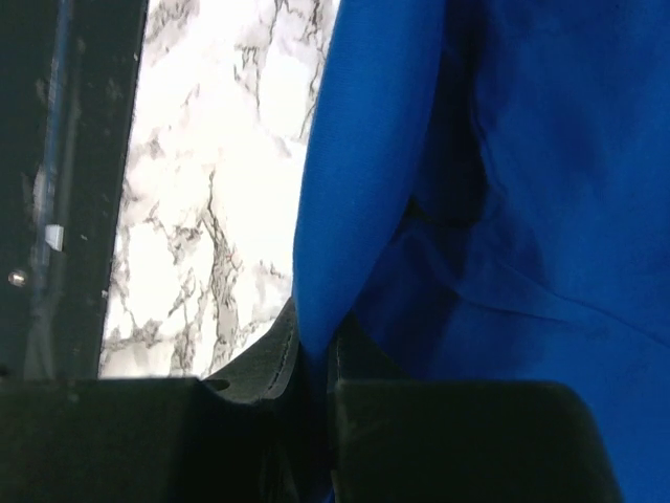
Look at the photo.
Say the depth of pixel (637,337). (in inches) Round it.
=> 5in.
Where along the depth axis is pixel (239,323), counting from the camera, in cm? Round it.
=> 21cm.
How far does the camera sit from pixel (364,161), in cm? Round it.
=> 10cm.
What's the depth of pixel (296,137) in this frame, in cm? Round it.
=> 19cm.
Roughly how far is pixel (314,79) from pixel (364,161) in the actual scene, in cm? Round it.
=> 10cm.
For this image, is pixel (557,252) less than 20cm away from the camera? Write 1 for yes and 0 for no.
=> 1
